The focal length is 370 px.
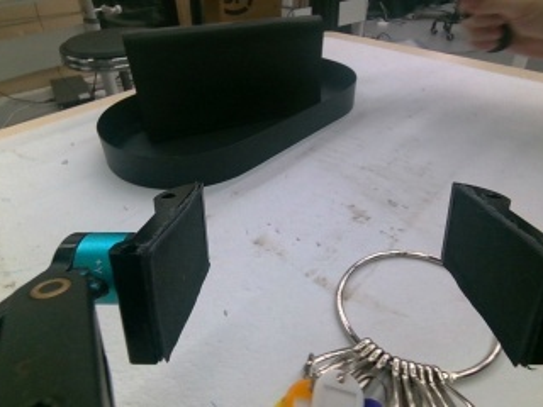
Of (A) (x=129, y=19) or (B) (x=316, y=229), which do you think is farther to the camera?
(A) (x=129, y=19)

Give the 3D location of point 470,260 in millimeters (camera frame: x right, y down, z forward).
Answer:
(51, 15, 92)

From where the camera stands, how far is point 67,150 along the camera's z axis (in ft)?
1.167

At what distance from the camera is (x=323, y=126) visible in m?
0.376

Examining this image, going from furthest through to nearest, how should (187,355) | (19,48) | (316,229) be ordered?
(19,48) > (316,229) > (187,355)

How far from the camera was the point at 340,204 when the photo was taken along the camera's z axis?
27.8 centimetres

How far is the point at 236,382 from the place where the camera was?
17.3 centimetres

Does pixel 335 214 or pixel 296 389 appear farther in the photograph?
pixel 335 214

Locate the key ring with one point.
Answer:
(416, 312)

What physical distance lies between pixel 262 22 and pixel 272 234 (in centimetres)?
21.6

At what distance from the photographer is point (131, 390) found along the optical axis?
0.173 meters

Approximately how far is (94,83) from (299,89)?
2.019 m

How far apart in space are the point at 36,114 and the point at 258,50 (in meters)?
1.981

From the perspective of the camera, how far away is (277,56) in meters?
0.366

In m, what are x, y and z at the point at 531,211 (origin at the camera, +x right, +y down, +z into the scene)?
(0.196, 0.006, 0.264)

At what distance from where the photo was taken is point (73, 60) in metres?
1.046

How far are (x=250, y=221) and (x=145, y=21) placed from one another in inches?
107.10

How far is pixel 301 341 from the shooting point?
0.188 meters
